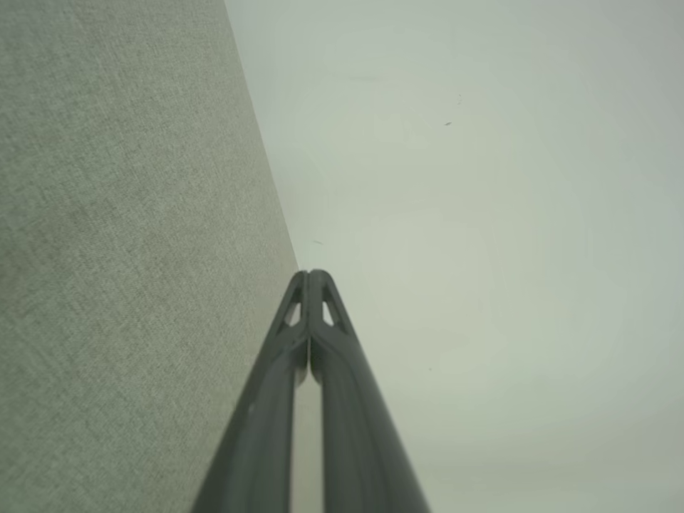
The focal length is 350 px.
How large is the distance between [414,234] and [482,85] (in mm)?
206

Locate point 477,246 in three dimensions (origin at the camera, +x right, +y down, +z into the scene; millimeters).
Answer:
(198, -13, 532)

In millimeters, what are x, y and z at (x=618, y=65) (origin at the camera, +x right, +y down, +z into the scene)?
(324, -224, 432)

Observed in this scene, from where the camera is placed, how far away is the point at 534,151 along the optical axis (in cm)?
47.6

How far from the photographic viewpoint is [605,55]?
1.407 feet

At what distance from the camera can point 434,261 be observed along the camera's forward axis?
21.54 inches

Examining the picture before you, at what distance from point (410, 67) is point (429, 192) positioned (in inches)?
6.35

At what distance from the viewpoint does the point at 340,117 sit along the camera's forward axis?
18.76 inches

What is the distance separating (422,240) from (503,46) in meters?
0.26

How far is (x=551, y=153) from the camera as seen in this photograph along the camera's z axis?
0.47m

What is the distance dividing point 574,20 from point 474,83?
12.1 cm

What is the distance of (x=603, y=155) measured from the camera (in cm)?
47.2

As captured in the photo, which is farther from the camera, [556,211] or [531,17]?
[556,211]

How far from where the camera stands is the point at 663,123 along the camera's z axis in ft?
1.48

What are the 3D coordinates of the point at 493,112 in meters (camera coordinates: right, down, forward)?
(0.190, -0.181, 0.463)

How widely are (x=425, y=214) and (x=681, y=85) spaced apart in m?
0.33

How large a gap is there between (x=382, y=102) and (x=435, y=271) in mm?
258

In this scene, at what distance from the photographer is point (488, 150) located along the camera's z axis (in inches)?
18.88

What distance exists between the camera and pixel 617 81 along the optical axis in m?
0.44
